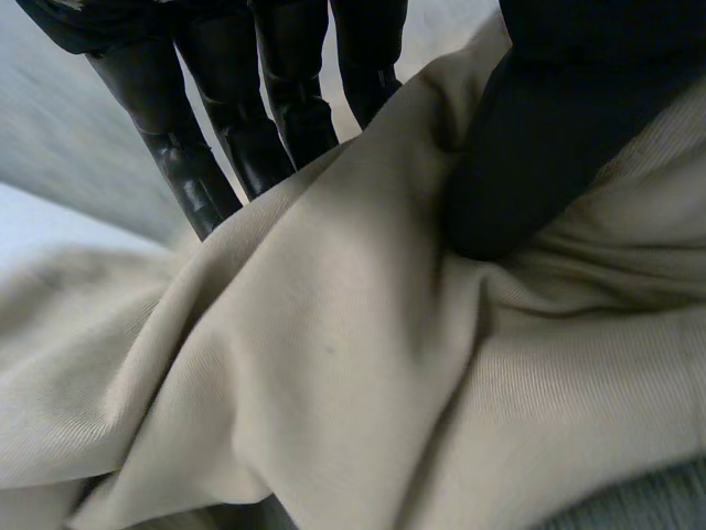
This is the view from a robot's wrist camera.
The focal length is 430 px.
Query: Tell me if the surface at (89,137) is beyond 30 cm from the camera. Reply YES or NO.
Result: YES.
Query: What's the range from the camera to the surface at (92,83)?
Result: About 46.4 cm.
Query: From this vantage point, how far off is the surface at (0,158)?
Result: About 47.6 cm.
